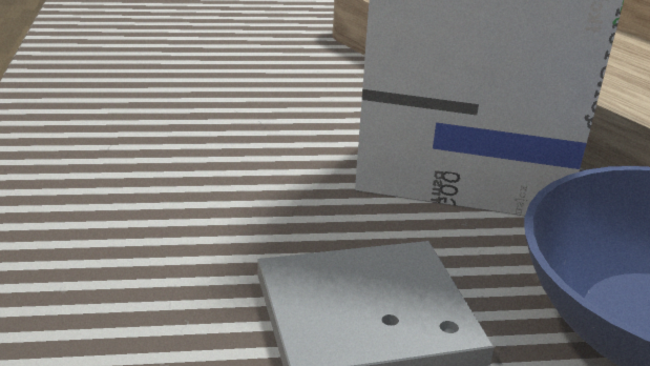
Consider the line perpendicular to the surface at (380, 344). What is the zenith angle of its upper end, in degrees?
0 deg
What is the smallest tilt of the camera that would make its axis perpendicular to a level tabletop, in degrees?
60 deg
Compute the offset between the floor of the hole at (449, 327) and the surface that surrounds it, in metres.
0.003 m
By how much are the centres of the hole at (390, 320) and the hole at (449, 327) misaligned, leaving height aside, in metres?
0.020 m
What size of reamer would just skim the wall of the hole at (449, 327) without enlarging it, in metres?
0.007 m
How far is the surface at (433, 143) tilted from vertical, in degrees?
0 deg
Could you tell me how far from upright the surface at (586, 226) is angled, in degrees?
37 deg
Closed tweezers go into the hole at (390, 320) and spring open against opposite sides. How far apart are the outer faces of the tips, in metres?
0.006 m
